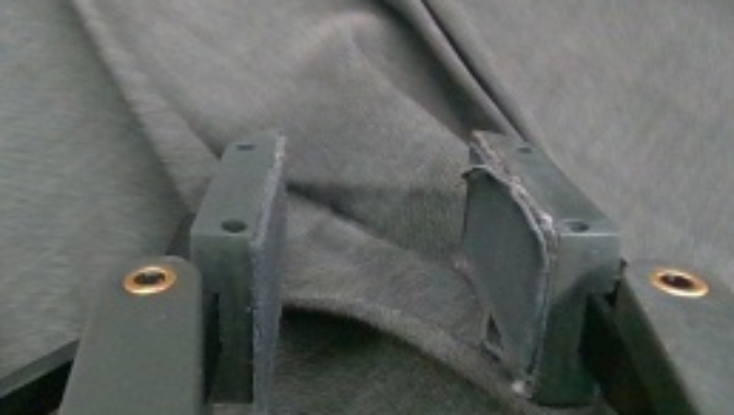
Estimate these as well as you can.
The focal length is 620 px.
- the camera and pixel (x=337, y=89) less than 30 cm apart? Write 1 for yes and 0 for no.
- 1
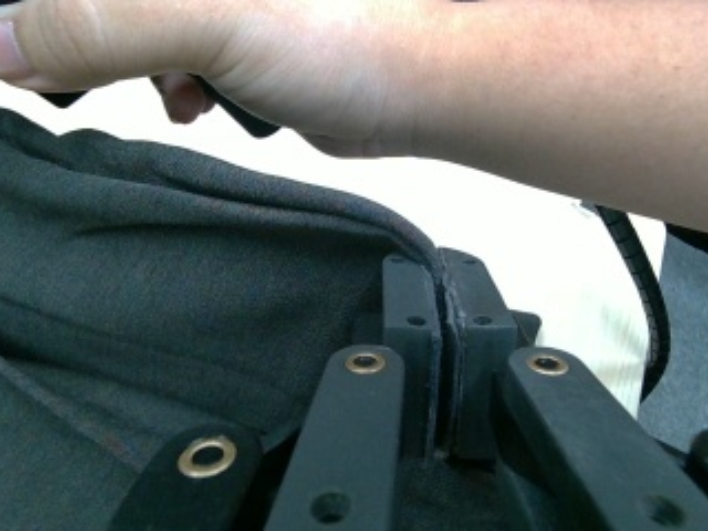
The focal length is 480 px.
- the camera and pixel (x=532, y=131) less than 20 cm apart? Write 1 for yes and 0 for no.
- 1
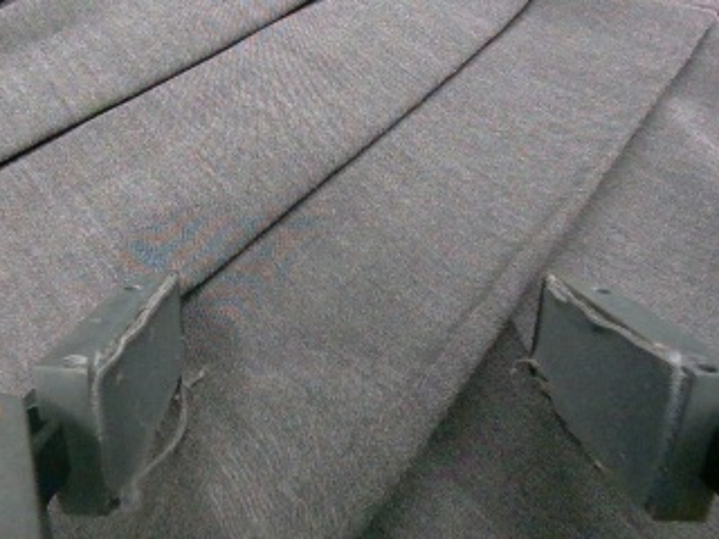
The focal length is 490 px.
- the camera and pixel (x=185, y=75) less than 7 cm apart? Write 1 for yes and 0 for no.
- 0
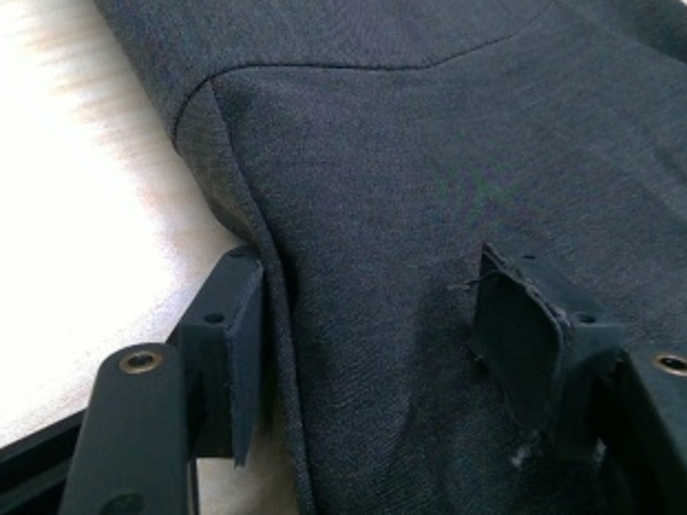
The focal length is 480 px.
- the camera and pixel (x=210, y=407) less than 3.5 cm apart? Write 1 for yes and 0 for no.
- 0
